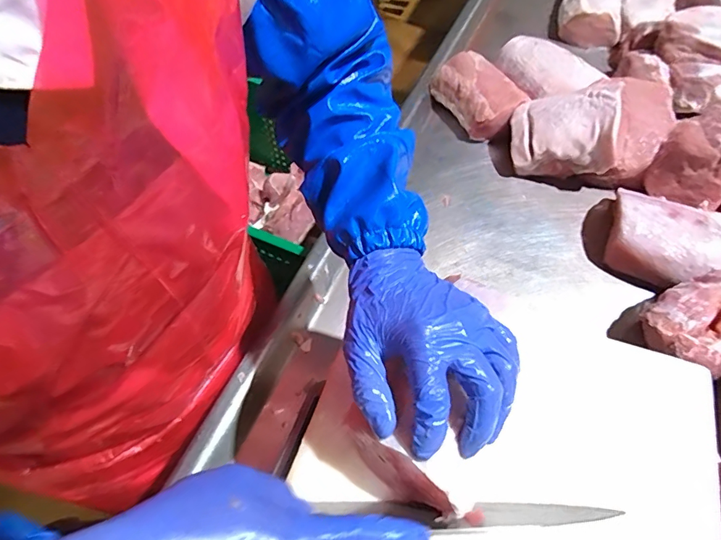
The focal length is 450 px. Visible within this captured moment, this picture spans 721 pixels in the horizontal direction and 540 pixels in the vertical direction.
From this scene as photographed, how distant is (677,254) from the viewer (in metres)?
0.54

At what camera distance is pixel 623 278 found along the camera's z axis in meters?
0.58

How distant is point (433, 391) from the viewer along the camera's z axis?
0.863 ft

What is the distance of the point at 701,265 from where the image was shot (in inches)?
20.90

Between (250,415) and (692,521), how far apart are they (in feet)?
1.32

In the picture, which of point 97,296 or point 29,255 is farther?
point 97,296

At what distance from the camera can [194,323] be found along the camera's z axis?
330 mm

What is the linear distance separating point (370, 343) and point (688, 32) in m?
0.78

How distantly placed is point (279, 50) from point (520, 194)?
463 millimetres

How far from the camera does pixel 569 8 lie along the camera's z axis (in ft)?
2.76

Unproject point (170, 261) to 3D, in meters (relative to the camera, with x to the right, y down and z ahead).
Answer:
(-0.104, -0.004, 0.248)

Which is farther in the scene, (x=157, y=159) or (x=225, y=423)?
(x=225, y=423)

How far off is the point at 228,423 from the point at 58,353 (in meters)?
0.28

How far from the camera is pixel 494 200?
0.66 m

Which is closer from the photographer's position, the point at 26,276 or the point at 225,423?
the point at 26,276

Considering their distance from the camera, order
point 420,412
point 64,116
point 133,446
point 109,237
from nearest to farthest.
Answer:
point 64,116
point 109,237
point 420,412
point 133,446

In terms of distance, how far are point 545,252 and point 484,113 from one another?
0.24 m

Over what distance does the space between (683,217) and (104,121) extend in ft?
2.07

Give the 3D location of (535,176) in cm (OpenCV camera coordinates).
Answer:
(26.5, -14.1, 67.1)

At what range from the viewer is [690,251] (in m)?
0.53

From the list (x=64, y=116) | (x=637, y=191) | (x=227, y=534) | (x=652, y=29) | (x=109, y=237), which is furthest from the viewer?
(x=652, y=29)

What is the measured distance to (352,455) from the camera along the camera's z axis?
342 mm

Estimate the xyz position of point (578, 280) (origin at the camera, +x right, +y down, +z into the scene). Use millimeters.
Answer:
(287, 14, 581)
